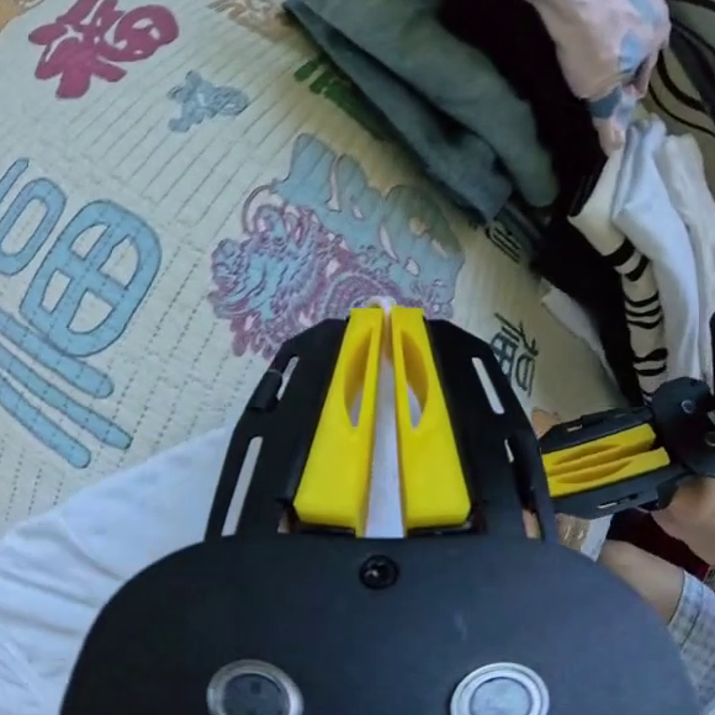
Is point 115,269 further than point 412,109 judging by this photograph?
No

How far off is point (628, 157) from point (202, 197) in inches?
13.38

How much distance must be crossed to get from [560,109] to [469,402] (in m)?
0.274

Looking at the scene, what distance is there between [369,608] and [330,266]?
21.0cm

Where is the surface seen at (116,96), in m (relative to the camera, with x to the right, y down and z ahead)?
(-0.182, -0.176, 0.170)

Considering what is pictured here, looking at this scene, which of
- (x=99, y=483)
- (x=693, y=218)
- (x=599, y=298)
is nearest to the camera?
(x=99, y=483)

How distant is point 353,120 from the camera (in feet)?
0.827

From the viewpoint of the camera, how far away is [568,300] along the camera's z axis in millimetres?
317

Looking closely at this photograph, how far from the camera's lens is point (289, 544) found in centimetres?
5.6

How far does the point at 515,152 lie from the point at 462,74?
79 millimetres

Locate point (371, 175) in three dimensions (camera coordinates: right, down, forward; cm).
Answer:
(1.0, -14.5, 25.3)

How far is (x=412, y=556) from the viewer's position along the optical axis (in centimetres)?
5.3

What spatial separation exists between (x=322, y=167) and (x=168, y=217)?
11.9 centimetres

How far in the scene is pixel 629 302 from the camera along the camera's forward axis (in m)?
0.247

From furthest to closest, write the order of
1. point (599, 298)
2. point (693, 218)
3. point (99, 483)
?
point (599, 298), point (693, 218), point (99, 483)

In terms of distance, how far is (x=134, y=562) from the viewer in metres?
0.160

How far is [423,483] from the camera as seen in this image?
7.0cm

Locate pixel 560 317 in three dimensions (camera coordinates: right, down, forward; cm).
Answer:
(21.1, -3.6, 32.2)

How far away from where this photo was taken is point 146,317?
179mm

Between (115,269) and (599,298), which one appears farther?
(599,298)

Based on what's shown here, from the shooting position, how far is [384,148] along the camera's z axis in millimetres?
262

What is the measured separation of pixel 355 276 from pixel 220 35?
0.253 m

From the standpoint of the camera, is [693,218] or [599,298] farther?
[599,298]
